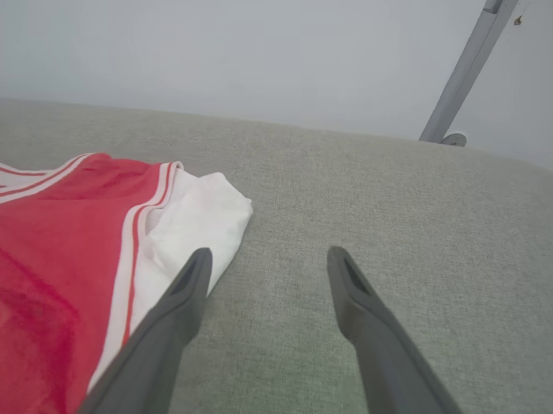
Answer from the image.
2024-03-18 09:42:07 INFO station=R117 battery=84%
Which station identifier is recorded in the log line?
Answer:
The recorded station identifier is R117.
Of the spot at <416, 297> and the grey metal pole at <462, 75>, which sits deeper in the scene?
Answer:
grey metal pole at <462, 75>
Range to the spot at <59, 31>, in centimeters? Round it. Digits only.
Answer:
40
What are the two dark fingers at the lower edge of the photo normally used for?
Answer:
They are normally used for gripping and holding objects.
The spot at <412, 266> and the spot at <235, 59>: how much farther off is the second one, in centimeters? Round it. Digits only.
Answer:
22
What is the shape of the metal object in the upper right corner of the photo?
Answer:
It is long, straight and narrow.
Estimate how far the spot at <412, 266> lies from the grey metal pole at <462, 75> in the physical scene. I need it in centimeters. Round it. Digits only.
Answer:
40
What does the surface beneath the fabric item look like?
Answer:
It is a flat, plain surface of a greyish-green colour.
